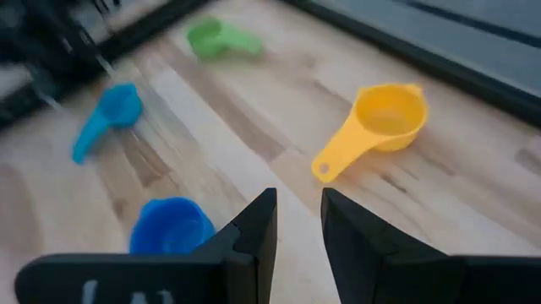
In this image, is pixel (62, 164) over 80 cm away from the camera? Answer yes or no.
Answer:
no
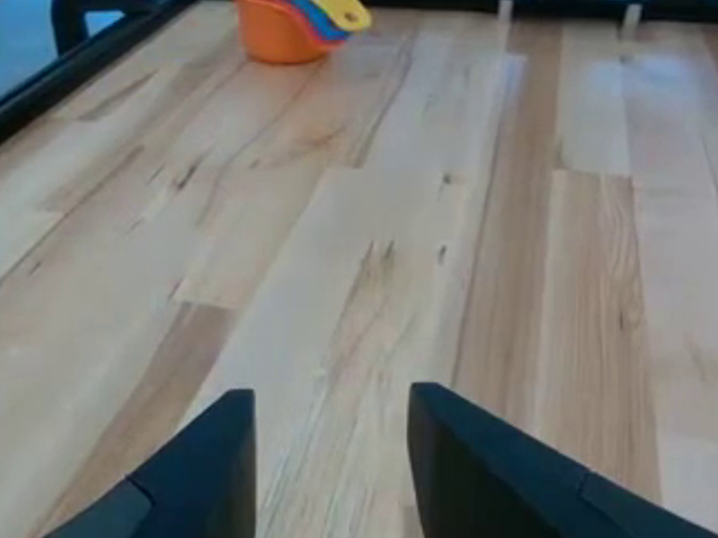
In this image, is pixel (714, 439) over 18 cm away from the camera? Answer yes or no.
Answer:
yes
